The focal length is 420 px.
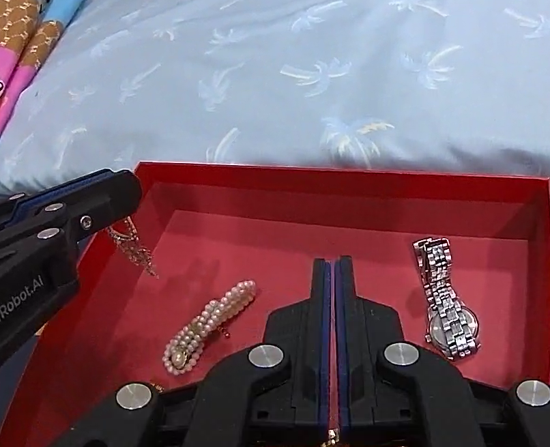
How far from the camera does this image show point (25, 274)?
0.299 ft

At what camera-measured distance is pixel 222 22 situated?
0.375m

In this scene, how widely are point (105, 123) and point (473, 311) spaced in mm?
312

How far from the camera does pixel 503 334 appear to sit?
17.0cm

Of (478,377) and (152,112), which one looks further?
(152,112)

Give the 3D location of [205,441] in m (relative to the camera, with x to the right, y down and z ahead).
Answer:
(-0.012, 0.035, 0.061)

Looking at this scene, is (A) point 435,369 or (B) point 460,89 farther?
(B) point 460,89

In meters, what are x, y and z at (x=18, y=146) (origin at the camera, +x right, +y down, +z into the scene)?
(-0.275, -0.070, 0.383)

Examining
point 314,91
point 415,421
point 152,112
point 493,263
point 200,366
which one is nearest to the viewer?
point 415,421

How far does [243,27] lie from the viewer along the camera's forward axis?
35.2 centimetres

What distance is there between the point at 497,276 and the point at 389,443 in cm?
14.6

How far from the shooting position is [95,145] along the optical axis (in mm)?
321

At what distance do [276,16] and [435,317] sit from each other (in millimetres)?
288

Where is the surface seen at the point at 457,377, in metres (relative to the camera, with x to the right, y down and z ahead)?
(0.033, 0.030, 0.071)

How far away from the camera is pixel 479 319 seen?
180 millimetres

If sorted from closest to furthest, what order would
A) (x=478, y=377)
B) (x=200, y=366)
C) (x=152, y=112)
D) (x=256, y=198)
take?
(x=478, y=377) < (x=200, y=366) < (x=256, y=198) < (x=152, y=112)

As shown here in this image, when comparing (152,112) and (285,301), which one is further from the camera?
(152,112)

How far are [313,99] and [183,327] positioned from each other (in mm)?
161

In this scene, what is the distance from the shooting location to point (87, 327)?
0.237 m

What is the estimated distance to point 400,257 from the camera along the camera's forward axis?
0.215 meters

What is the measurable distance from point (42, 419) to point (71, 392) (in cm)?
2.7

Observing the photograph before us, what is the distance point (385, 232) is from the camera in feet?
0.739

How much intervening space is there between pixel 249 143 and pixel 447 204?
0.407 feet
